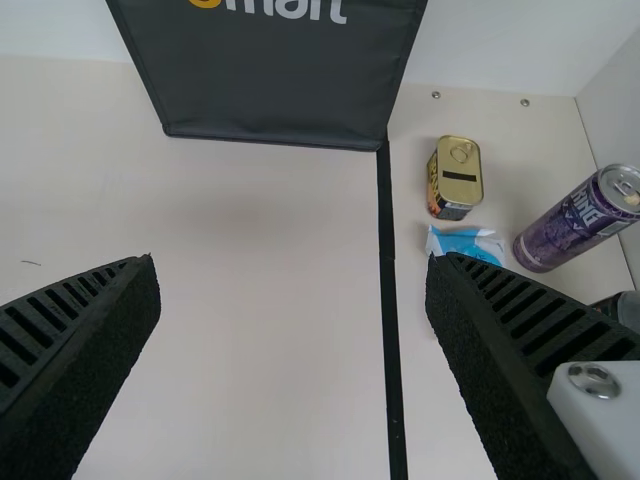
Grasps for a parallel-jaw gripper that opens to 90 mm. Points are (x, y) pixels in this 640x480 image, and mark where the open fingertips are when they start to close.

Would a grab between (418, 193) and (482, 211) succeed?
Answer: Yes

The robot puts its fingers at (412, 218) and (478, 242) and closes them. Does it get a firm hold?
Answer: No

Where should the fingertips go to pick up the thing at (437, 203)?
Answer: [[416, 179], [485, 193]]

